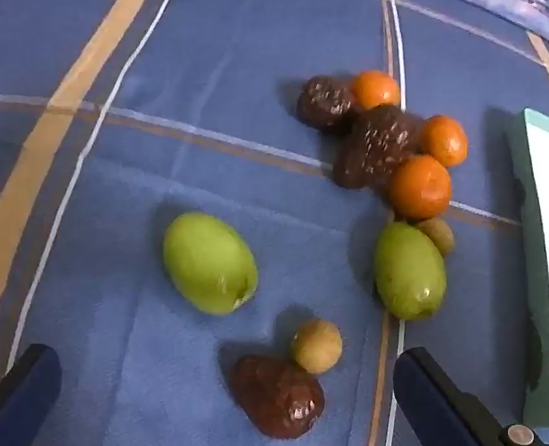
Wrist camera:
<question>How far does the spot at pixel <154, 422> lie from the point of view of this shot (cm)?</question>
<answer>17.0</answer>
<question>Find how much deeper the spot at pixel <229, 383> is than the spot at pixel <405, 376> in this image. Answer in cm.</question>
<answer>7.8</answer>
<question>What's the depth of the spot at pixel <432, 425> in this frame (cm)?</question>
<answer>8.2</answer>
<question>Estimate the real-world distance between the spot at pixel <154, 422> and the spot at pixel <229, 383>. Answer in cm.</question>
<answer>4.3</answer>
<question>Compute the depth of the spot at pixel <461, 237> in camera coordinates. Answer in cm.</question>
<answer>24.2</answer>
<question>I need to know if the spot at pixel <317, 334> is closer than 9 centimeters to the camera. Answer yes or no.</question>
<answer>No</answer>
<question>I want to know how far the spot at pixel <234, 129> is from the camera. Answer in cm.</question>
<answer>25.0</answer>
